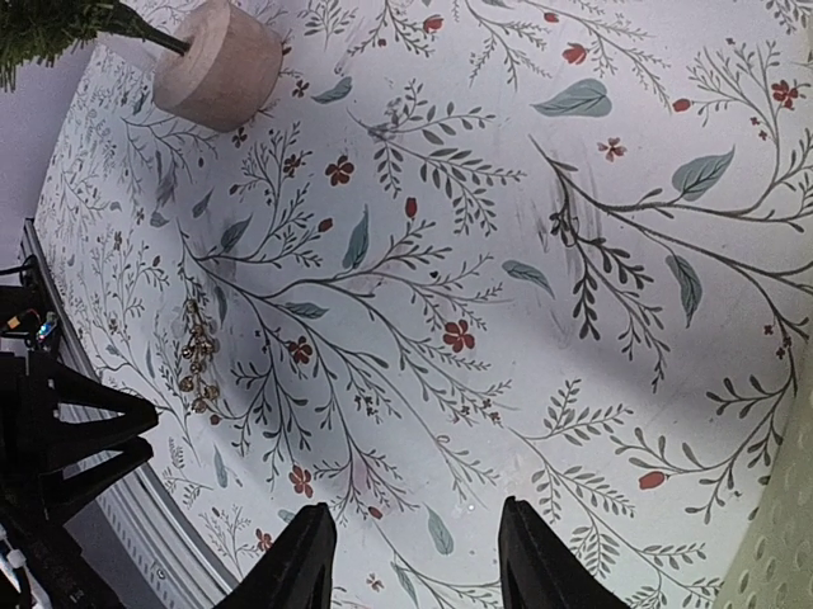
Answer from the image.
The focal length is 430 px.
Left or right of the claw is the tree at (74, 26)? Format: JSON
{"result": "left"}
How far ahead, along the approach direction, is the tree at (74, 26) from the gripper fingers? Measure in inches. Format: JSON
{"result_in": 5.0}
